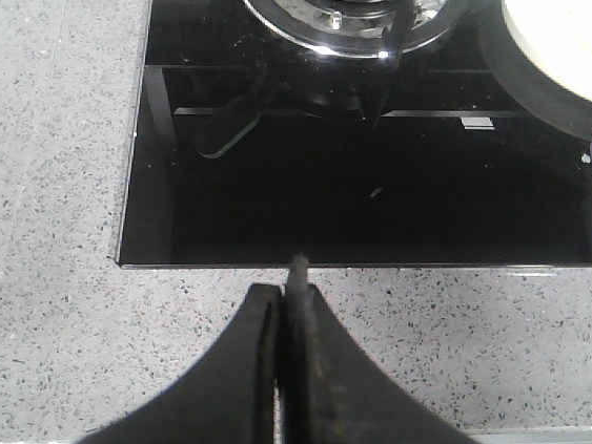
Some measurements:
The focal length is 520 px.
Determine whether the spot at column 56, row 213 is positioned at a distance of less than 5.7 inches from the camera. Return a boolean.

false

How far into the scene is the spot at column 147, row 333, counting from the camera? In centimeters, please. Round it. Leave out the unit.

27

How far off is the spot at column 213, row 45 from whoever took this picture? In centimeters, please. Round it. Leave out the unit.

36

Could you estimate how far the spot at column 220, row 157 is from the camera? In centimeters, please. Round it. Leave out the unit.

32

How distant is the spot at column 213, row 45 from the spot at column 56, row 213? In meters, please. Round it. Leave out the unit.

0.15

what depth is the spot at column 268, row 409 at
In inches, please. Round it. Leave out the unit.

3

